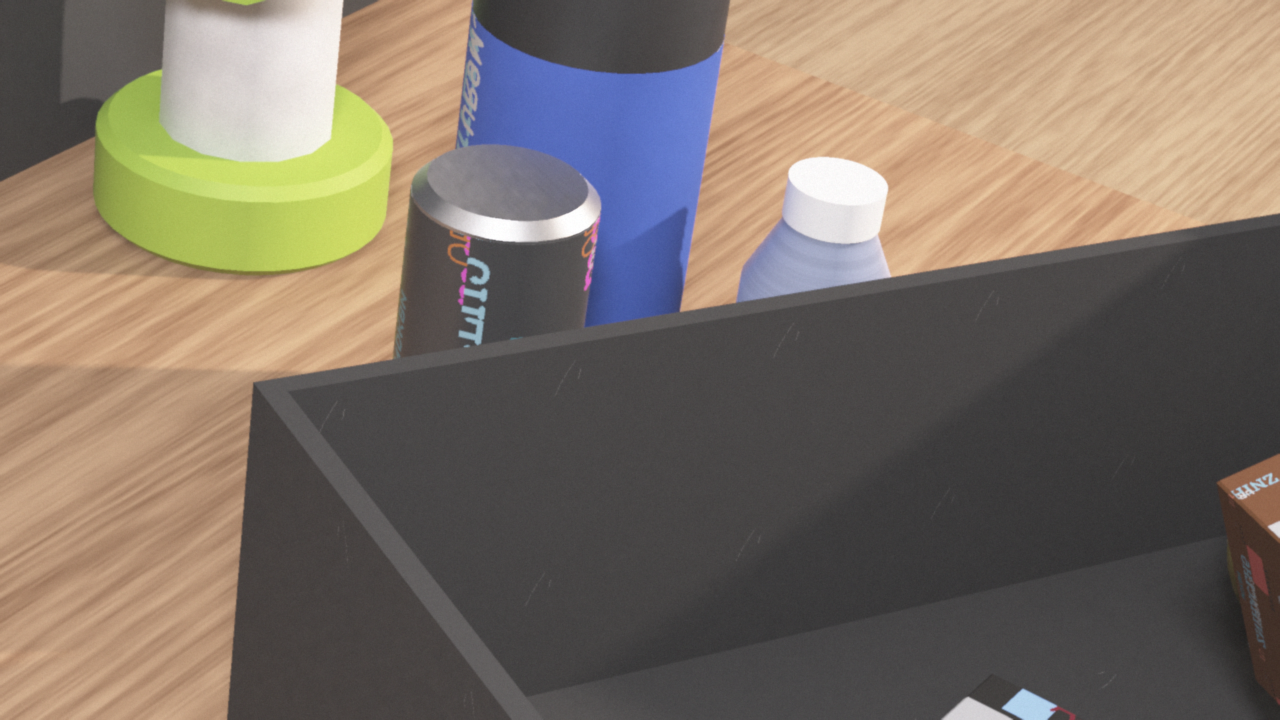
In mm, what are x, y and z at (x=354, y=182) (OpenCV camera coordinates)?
(-99, -62, 1018)

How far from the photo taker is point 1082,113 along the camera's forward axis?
323.7 centimetres

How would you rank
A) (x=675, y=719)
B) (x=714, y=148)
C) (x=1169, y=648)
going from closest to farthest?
(x=675, y=719) < (x=1169, y=648) < (x=714, y=148)

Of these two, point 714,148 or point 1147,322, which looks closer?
point 1147,322

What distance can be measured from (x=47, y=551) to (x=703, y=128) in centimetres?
23.1

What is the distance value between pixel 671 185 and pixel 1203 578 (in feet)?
0.704

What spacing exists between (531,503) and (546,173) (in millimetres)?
95

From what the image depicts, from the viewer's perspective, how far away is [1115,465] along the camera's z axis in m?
0.906

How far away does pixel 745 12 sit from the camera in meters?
3.351

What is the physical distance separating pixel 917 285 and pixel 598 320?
0.112 metres

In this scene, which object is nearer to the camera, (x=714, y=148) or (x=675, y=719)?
(x=675, y=719)

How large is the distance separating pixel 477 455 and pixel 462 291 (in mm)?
53

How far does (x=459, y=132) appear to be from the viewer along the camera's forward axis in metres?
0.888

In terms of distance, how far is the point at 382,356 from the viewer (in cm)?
98.3

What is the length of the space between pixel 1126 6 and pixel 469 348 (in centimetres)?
285.9

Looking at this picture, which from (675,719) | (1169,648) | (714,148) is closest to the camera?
(675,719)

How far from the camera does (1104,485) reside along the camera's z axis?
908mm

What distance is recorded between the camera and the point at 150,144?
1.015m

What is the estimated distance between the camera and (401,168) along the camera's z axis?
1101mm

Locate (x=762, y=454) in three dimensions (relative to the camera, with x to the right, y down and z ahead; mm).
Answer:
(34, 27, 826)

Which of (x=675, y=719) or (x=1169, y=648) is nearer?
(x=675, y=719)

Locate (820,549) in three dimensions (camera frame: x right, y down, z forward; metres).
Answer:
(0.053, 0.055, 0.859)

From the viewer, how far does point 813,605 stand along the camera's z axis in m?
0.870
